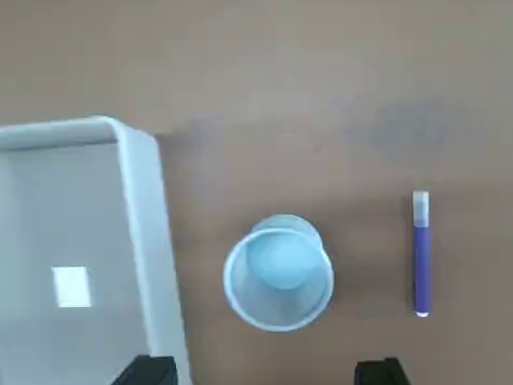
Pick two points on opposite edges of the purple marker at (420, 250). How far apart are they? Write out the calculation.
Real size ~ 13.3 cm
Edges: (420, 190), (422, 316)
Size in pixels = sqrt((422 - 420)**2 + (316 - 190)**2) = 126 px
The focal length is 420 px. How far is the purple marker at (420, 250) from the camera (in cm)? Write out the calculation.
Distance = focal length * real size / size in pixels = 420 * 13.3 / 126 = 44.3 cm
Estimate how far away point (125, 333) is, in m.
0.461
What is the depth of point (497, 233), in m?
0.431
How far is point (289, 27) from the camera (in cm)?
39.8
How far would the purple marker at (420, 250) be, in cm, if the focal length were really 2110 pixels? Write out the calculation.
Distance = focal length * real size / size in pixels = 2110 * 13.3 / 126 = 222.7 cm
